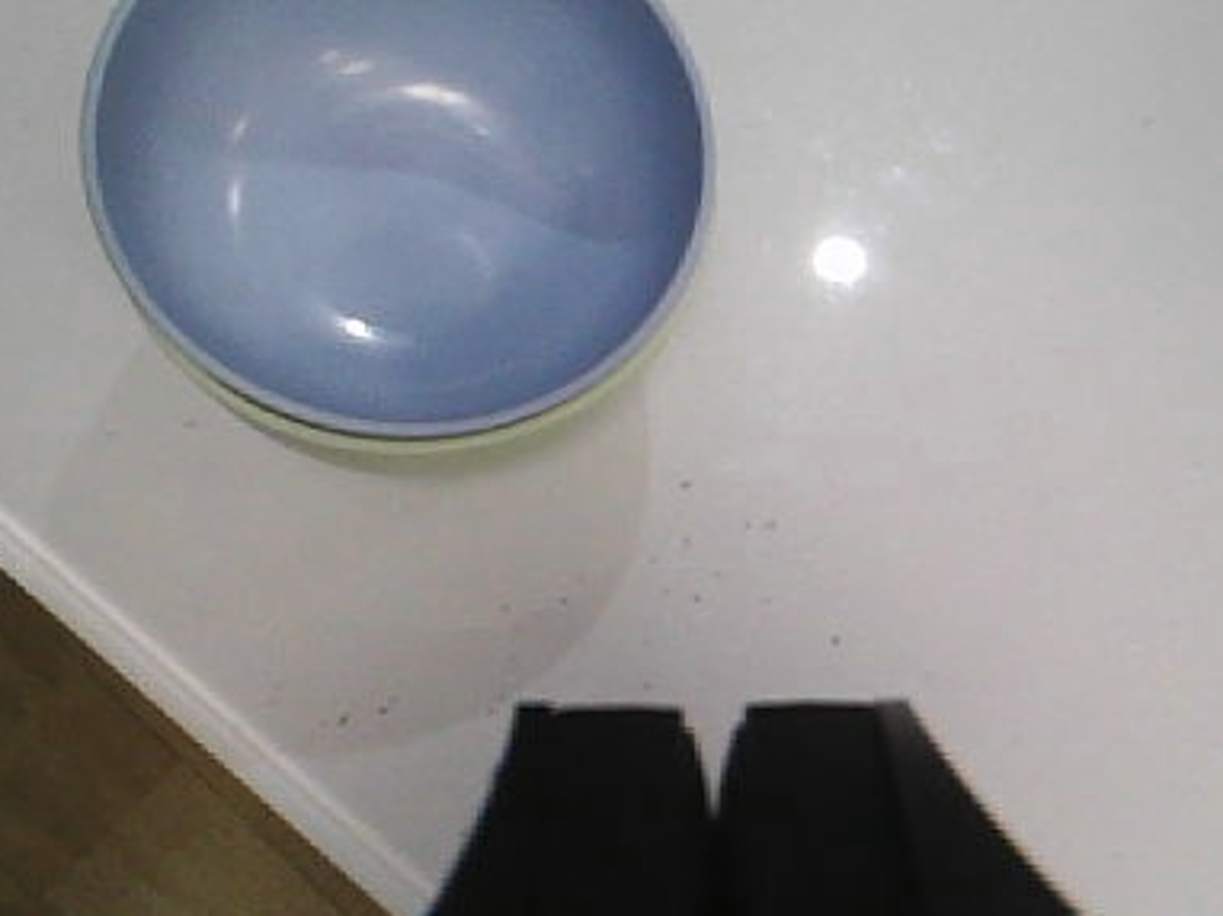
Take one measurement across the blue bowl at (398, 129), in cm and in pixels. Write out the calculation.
True size ≈ 13.4 cm
Edges: (84, 155), (709, 155)
Size in pixels = 709 - 84 = 625 px
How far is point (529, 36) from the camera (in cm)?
38.6
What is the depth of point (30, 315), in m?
0.400
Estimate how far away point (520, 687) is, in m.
0.367
